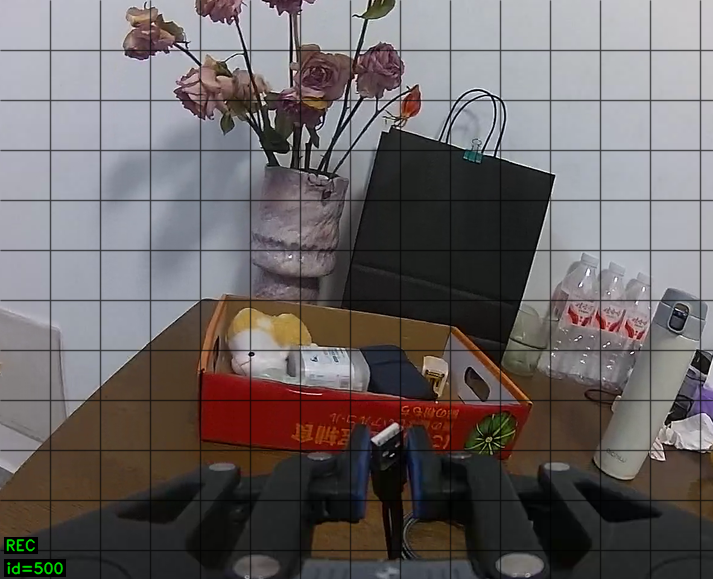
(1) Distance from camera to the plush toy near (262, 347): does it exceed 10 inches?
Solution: yes
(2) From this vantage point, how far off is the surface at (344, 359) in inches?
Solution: approximately 19.7 inches
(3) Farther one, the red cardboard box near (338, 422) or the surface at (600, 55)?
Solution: the surface at (600, 55)
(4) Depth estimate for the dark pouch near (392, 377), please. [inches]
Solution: approximately 20.3 inches
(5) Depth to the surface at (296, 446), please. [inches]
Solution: approximately 15.3 inches
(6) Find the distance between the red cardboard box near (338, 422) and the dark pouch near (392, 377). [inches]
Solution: approximately 5.7 inches
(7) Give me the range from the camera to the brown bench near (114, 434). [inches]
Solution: approximately 13.7 inches
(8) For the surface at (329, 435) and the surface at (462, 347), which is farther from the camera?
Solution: the surface at (462, 347)
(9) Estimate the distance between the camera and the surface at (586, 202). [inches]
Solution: approximately 27.4 inches
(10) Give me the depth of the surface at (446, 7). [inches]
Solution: approximately 24.9 inches
